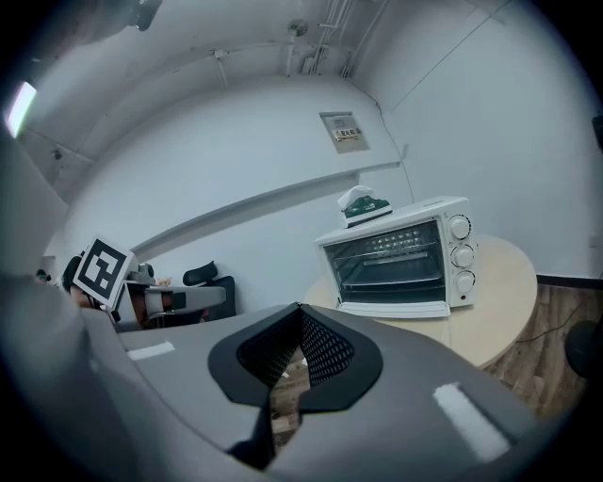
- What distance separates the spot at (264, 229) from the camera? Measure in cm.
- 126.0 cm.
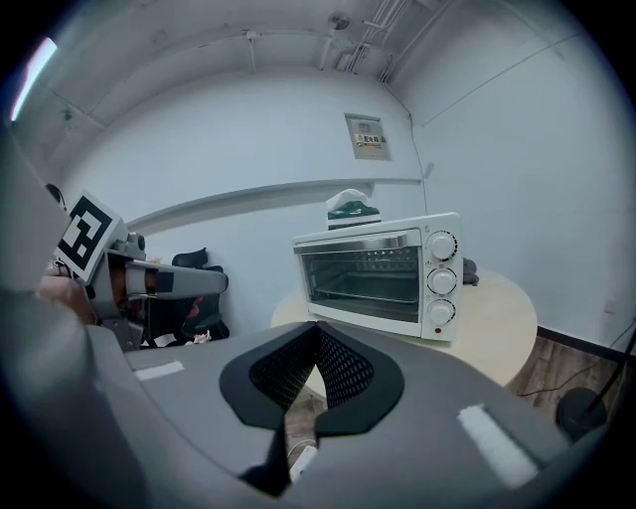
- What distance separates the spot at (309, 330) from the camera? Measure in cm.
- 9.5 cm.
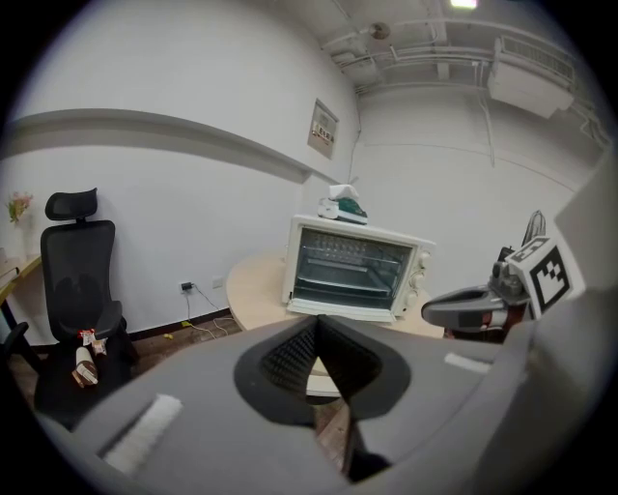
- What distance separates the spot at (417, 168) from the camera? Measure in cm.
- 133.2 cm.
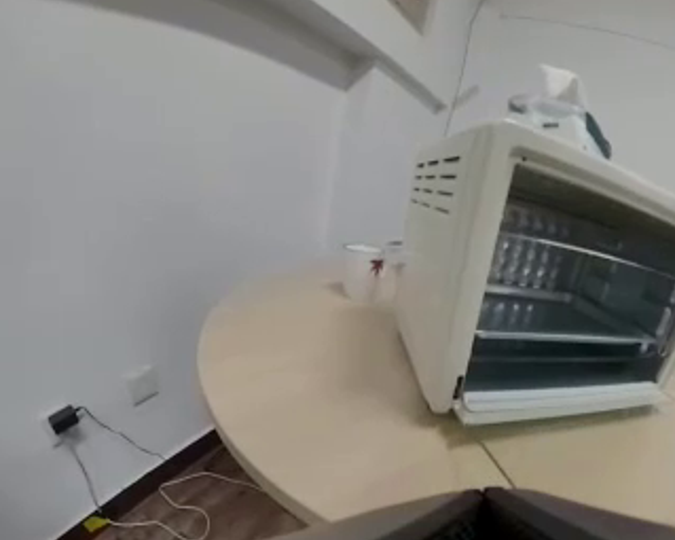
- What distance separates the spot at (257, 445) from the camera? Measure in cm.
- 25.4 cm.
